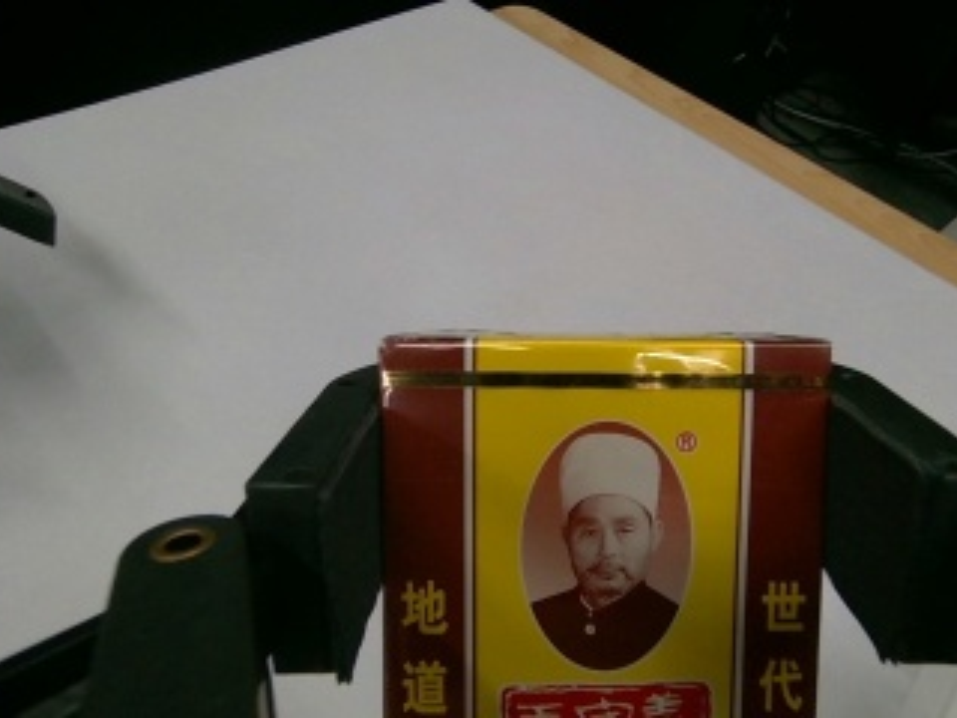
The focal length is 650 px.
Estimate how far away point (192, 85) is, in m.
0.423
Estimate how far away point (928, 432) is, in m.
0.069
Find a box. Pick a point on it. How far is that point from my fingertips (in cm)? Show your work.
Where the fingertips would meet: pixel (591, 396), depth ≈ 11.2 cm
Box: pixel (605, 459), depth ≈ 7.3 cm
Ahead = object depth − fingertip depth = 7.3 − 11.2 = -3.9 cm
Right of the fingertips ≈ -0.1 cm
Down from the fingertips ≈ 0.5 cm
Distance = √(ahead² + right² + down²) = √((-3.9)² + (-0.1)² + 0.5²) = 3.9 cm
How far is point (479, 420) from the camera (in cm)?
7.3
